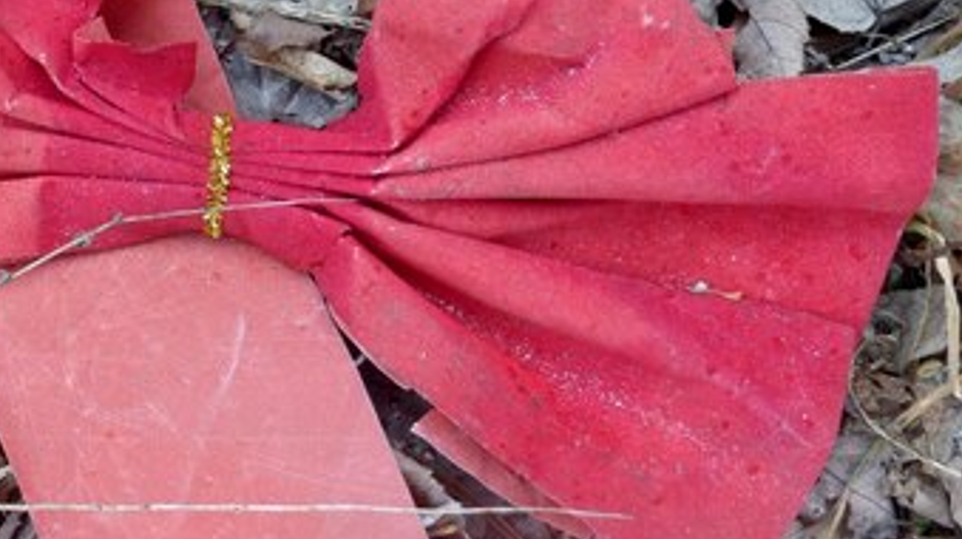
> Measure the gold twist tie seen at (217, 177) for me, longest side. Roughly is fine. Answer in a sentence.
I'd put the gold twist tie seen at (217, 177) at 1 in.
> Tell me the distance from the camera to the red ribbon bow seen at (412, 214). Roughly is fine. Tell me briefly.
Somewhere near 15 in.
> Please tell me the depth of the gold twist tie seen at (217, 177) as seen from the camera. Roughly is fine. Tell me briefly.
Depth: 15 in.
